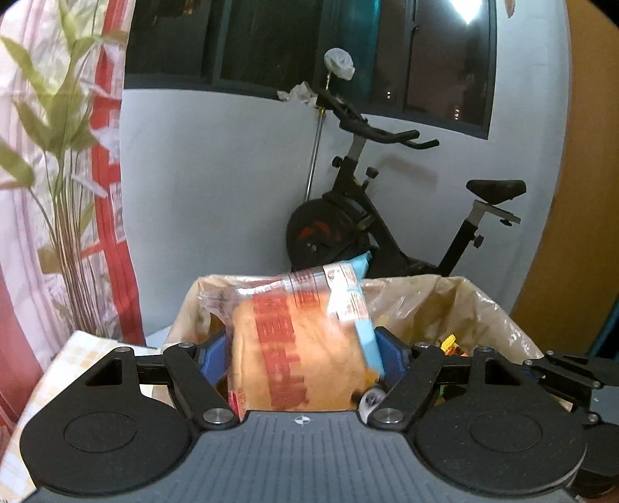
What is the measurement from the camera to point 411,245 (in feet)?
4.343

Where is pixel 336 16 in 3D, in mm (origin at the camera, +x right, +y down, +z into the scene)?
(186, -1427, 1238)

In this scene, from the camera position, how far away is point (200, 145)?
980 mm

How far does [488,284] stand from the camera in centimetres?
119.0

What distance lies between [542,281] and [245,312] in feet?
2.644

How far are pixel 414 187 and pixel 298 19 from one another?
3.645 ft

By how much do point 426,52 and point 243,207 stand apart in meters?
1.229

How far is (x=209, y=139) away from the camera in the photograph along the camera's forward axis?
100.4cm

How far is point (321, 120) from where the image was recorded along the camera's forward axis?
4.697 feet

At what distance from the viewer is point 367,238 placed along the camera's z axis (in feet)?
4.150

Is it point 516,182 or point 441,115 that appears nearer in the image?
point 516,182

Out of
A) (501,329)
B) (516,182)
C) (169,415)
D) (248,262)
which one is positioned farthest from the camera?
(248,262)

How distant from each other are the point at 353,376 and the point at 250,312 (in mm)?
56

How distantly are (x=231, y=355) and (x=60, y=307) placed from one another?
49.4 cm

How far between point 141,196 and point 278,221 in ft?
2.409

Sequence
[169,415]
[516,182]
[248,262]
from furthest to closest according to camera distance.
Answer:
1. [248,262]
2. [516,182]
3. [169,415]

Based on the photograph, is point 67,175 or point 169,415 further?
point 67,175

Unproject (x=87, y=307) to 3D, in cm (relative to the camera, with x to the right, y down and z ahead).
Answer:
(-45.8, 10.3, 47.4)

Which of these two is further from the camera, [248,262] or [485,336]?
[248,262]

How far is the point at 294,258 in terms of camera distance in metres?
1.478

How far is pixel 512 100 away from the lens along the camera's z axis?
861 millimetres

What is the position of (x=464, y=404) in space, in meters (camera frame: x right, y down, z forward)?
(0.040, 0.037, 0.057)

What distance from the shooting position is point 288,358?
0.120m
